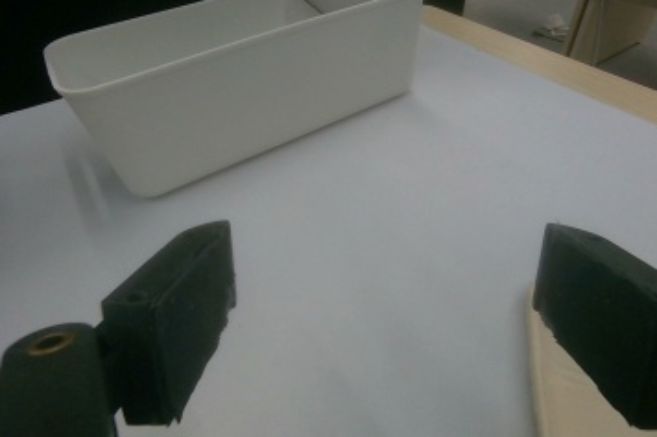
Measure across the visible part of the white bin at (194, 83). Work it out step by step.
Real size ≈ 25.5 cm
Edge pixels: (84, 122), (415, 37)
Size in the image = √((415 - 84)² + (122 - 37)²) = 342 px
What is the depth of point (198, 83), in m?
0.256
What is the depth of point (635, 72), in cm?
168.5
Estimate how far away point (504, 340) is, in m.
0.208
